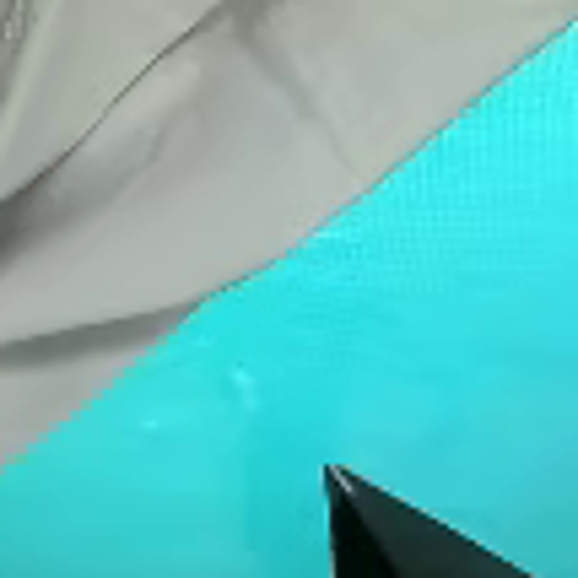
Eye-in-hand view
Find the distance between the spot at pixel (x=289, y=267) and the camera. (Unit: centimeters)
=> 31.7 cm.
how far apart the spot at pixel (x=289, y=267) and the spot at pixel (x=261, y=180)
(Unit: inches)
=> 0.9 in.
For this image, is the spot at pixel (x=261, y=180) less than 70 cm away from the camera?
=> Yes.
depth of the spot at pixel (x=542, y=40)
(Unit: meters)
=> 0.312 m.
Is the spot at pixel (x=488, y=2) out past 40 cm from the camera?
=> No.
